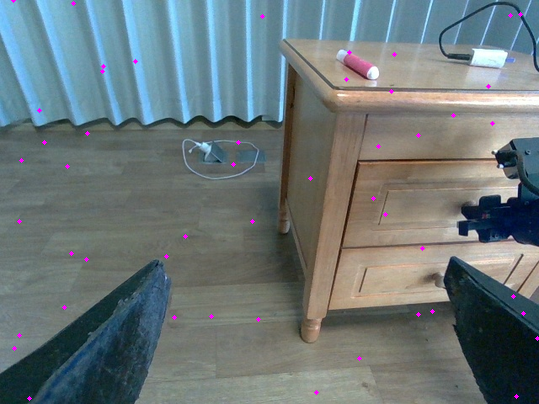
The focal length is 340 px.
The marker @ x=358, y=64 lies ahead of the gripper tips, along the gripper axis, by 40.3 centimeters.
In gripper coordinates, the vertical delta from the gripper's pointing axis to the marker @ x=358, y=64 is 1.1 centimeters up.
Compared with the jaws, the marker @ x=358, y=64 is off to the right.
